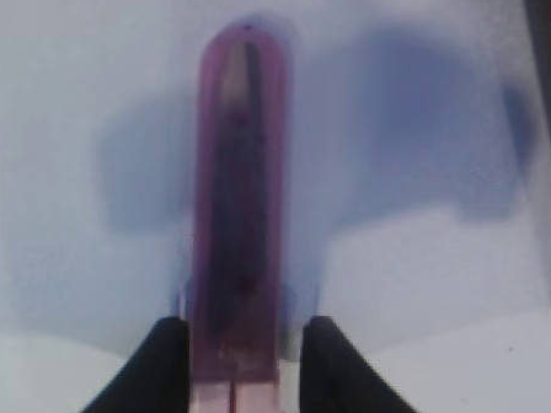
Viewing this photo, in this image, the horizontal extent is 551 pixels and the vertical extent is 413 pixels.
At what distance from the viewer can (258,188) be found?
109mm

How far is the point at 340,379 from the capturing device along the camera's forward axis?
9.3 centimetres

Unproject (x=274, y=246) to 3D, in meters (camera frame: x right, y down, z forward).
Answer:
(0.000, 0.008, 0.115)

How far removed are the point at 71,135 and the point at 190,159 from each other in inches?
0.82

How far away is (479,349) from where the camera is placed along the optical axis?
0.133m

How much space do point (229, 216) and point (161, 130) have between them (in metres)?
0.020

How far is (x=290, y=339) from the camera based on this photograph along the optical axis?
0.411 feet

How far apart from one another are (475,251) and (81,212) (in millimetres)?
76

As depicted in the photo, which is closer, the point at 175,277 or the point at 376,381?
the point at 376,381

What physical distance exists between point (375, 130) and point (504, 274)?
0.042 m

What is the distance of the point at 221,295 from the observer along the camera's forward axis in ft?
0.385

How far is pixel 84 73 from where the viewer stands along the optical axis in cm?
9.8

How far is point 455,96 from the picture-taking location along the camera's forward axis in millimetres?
107

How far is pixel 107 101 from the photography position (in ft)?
0.331

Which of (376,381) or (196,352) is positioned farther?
(196,352)

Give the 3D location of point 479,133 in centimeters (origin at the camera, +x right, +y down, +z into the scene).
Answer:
(3.6, -1.3, 11.0)

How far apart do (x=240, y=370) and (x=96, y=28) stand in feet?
0.238

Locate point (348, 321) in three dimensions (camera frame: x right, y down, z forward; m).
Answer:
(0.015, 0.024, 0.127)

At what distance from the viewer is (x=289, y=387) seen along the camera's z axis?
0.425 ft

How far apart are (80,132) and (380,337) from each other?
7.4cm
